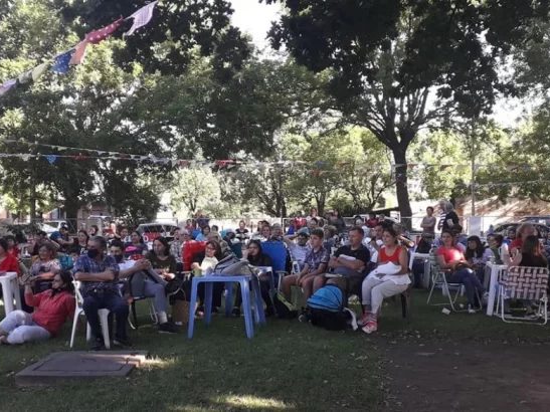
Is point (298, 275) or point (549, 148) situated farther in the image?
point (549, 148)

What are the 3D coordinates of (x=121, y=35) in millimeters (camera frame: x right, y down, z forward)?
(-2095, -2321, 7991)

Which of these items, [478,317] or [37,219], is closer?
[478,317]

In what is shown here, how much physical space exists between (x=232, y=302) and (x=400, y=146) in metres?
18.7

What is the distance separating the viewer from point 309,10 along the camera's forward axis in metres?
8.16

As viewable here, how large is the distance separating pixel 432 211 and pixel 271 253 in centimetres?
487

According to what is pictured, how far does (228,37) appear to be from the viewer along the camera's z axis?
8.96 meters

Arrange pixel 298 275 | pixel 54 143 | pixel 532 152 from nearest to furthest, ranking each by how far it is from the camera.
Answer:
1. pixel 298 275
2. pixel 54 143
3. pixel 532 152

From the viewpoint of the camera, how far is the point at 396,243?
7.05 m

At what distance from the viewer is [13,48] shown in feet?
55.1

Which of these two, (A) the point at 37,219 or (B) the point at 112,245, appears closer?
(B) the point at 112,245

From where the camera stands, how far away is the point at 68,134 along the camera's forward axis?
21487 millimetres

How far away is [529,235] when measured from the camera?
23.9 feet

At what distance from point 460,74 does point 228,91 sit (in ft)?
32.2

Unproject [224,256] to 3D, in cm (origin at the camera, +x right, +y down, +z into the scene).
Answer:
(-65, 66, 763)

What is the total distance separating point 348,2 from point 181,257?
4600mm

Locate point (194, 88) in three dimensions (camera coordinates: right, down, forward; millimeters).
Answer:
(-2873, -4180, 21034)

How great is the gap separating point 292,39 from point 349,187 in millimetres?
36014

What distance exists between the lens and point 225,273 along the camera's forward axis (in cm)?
655

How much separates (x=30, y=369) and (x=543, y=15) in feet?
25.8

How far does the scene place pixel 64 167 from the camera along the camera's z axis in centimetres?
2210

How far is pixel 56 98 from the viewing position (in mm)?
19743

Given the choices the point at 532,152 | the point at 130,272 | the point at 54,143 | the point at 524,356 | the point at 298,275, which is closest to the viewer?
the point at 524,356
